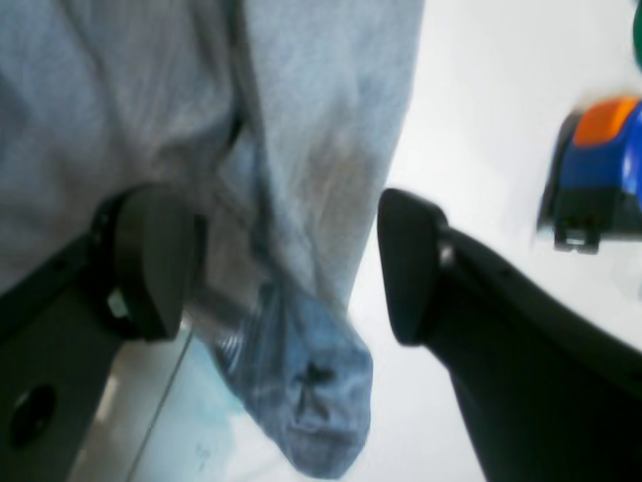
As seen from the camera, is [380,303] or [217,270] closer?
[217,270]

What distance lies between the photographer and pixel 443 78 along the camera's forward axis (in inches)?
8.15

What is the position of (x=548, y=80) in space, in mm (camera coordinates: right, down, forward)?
(132, -94, 229)

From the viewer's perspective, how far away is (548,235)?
0.819 feet

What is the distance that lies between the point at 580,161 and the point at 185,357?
249 mm

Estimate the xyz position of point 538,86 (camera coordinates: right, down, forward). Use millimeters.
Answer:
(125, -90, 227)

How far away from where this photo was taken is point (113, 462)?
0.188 meters

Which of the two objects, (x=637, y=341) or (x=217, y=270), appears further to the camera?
(x=637, y=341)

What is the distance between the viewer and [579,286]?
26.6cm

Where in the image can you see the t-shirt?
[307, 282]

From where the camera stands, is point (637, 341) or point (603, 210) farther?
point (637, 341)

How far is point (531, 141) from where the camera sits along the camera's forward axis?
0.232m

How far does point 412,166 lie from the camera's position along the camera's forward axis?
21.0cm

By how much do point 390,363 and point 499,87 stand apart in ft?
0.565

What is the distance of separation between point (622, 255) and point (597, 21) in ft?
0.497

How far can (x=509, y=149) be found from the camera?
8.99 inches

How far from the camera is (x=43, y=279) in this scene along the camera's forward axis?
65 mm
